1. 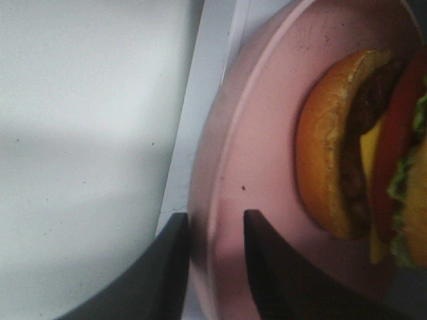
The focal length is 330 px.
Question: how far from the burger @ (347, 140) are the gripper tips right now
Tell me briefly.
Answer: About 9.1 centimetres.

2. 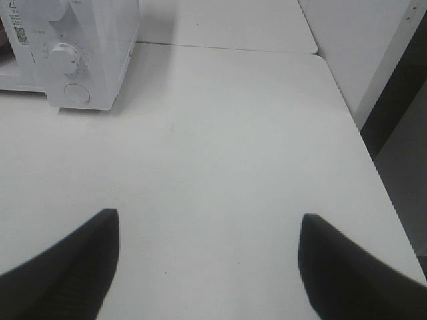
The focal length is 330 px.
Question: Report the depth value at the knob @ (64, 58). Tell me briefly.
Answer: 43.7 centimetres.

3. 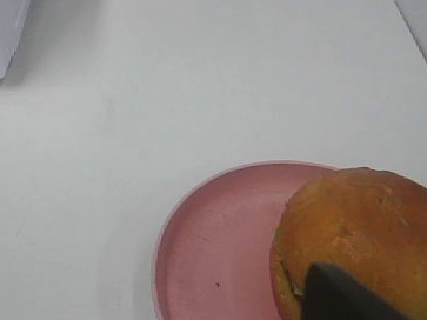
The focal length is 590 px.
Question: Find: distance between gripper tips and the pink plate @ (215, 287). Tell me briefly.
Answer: 27.9 centimetres.

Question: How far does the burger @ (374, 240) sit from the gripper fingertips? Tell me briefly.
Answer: My estimate: 22.1 centimetres.

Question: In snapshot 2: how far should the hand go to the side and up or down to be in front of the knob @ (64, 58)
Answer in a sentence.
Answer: Correction is 18.7 centimetres to the left and 2.5 centimetres up.

